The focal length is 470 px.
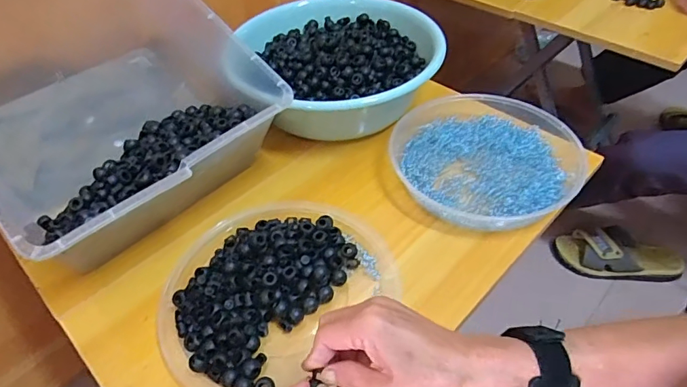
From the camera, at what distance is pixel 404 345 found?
0.297m

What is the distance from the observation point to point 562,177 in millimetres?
557

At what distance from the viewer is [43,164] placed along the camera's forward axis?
567 millimetres

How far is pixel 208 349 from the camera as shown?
0.426m

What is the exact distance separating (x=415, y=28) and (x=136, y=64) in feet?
1.322

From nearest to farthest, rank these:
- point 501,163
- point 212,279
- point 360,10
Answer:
point 212,279
point 501,163
point 360,10

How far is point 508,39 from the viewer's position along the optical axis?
145.5 cm

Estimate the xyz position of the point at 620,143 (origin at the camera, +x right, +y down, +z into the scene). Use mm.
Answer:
(496, -89, 837)

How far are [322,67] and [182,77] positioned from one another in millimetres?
194

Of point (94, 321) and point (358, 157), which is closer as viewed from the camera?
point (94, 321)

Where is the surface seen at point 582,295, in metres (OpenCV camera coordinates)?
(0.539, 0.229, 1.054)

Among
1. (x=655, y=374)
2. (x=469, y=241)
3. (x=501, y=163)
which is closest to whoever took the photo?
(x=655, y=374)

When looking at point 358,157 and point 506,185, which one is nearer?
point 506,185

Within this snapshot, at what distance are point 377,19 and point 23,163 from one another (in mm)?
532

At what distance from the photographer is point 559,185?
54.8 centimetres

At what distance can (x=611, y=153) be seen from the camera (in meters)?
0.841

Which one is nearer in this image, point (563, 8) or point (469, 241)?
point (469, 241)

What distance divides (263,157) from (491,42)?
3.586 feet

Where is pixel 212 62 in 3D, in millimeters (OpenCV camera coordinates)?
(-164, -163, 583)

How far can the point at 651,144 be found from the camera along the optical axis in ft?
2.682

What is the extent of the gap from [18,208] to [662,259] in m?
1.164

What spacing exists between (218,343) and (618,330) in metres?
0.326

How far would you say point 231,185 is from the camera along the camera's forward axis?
1.941 ft
